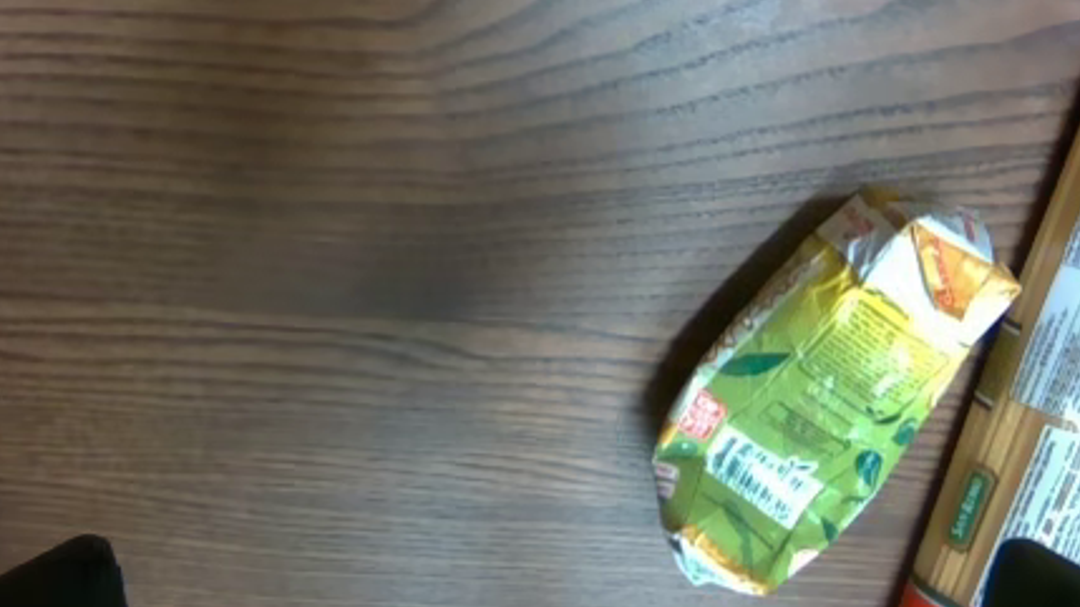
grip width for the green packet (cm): 6.6
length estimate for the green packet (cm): 13.8
